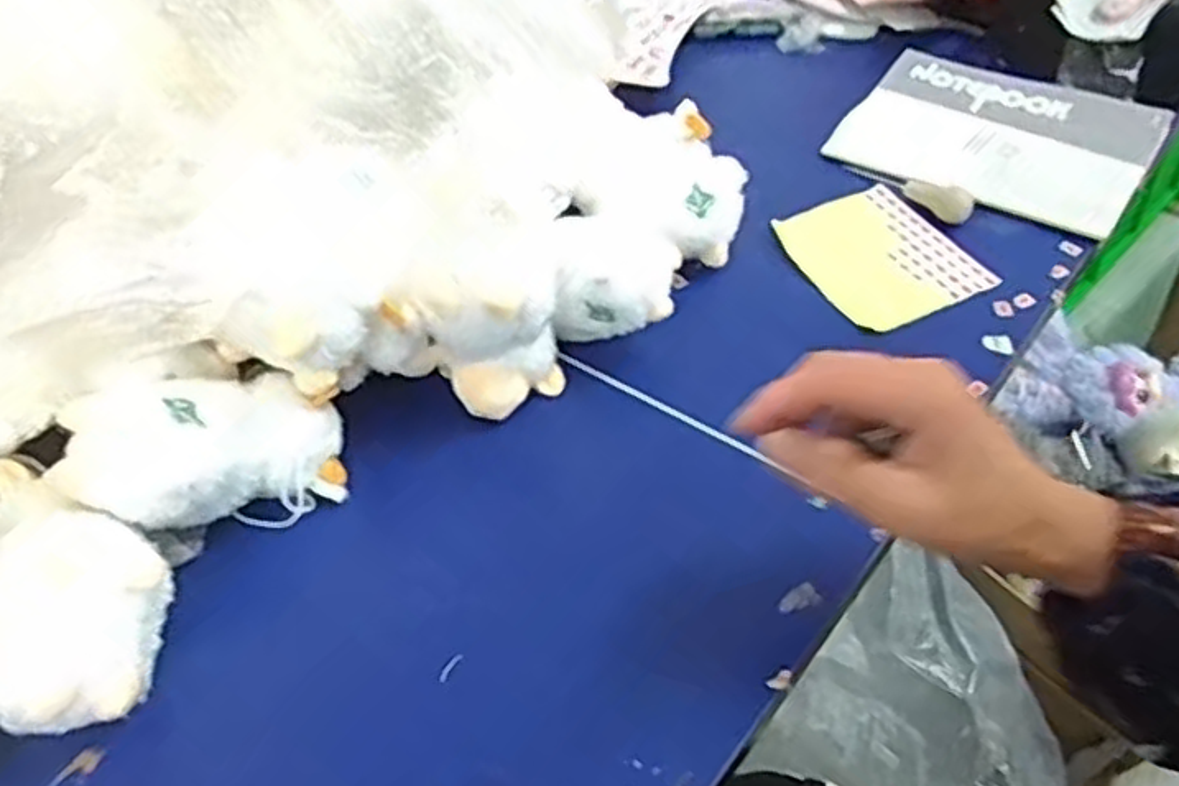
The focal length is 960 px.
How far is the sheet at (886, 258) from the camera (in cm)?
60.5
